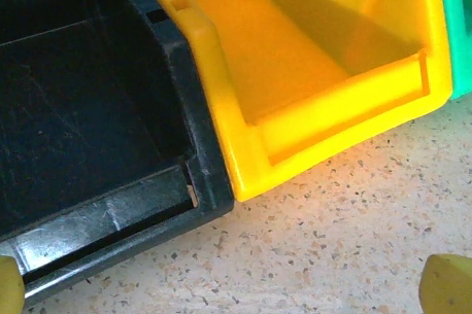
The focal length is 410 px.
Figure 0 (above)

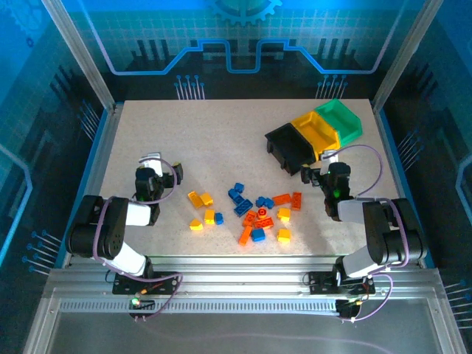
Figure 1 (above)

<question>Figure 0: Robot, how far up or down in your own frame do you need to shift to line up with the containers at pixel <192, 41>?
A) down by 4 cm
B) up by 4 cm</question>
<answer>B)</answer>
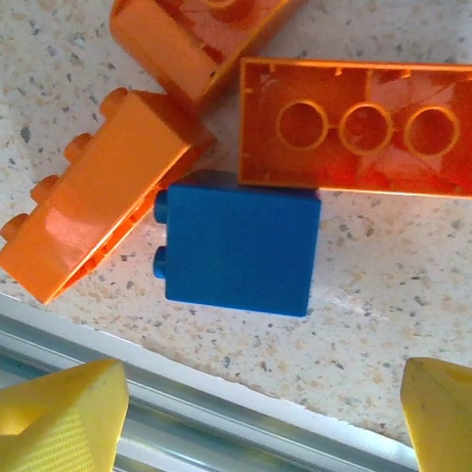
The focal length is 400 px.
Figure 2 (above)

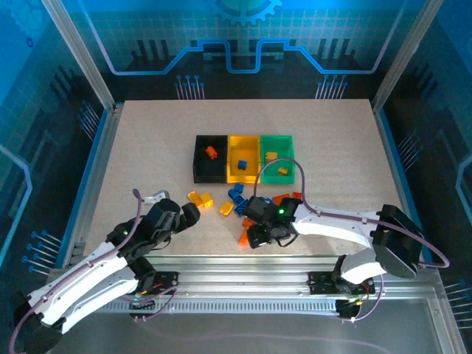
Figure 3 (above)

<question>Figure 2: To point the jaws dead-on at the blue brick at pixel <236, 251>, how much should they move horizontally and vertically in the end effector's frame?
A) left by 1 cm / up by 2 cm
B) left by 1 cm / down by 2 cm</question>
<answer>A)</answer>
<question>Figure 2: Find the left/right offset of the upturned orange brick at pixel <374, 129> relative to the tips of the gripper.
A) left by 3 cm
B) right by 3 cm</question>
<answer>B)</answer>
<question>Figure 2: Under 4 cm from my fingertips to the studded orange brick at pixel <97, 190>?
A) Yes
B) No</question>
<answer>B)</answer>
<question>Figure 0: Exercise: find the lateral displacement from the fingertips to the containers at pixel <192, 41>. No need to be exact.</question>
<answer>left by 1 cm</answer>
